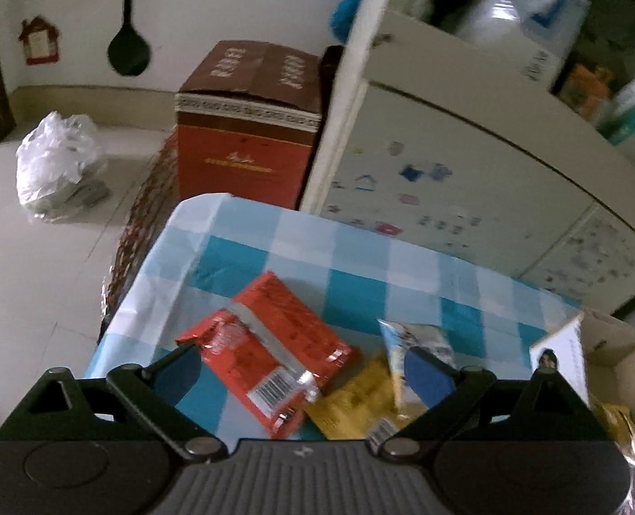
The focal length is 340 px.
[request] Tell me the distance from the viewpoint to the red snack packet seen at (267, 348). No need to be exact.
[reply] It's about 0.21 metres away.
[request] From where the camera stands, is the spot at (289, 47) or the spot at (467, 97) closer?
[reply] Closer: the spot at (467, 97)
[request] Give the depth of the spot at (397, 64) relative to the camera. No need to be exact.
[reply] Its depth is about 0.21 metres.
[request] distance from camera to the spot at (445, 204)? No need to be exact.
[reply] Estimated at 0.30 metres.
